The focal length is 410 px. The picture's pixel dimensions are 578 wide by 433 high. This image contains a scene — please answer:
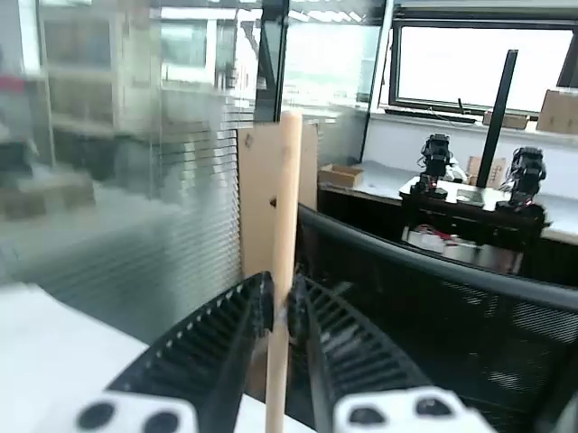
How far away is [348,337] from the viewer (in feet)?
0.326

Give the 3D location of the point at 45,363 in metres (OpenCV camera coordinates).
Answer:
(-0.304, 0.177, 0.494)

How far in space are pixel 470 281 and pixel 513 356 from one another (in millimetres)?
135

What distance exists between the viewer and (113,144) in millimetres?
778

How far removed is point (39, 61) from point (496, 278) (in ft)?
2.383

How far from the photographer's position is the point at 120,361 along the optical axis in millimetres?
513

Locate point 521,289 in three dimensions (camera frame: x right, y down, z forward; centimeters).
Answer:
(26.2, 8.4, 47.7)

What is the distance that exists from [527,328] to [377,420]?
0.530 metres

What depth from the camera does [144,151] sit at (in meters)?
0.843

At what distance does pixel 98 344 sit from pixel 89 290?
30.2 centimetres

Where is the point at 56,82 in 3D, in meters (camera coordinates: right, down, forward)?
(-0.391, -0.219, 0.664)

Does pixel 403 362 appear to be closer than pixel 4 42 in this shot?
Yes

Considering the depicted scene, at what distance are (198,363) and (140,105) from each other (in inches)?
32.08

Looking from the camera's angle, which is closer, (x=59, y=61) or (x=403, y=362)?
(x=403, y=362)

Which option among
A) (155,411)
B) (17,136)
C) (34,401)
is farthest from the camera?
(17,136)

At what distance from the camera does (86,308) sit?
798mm

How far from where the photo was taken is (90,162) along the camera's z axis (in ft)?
2.451

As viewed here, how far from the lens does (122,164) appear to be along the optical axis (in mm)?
804

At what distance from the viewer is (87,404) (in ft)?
0.240

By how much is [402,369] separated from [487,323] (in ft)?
1.667

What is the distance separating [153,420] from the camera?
0.234 feet

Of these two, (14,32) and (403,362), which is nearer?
(403,362)

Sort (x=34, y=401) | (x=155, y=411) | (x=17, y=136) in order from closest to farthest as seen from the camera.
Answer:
1. (x=155, y=411)
2. (x=34, y=401)
3. (x=17, y=136)
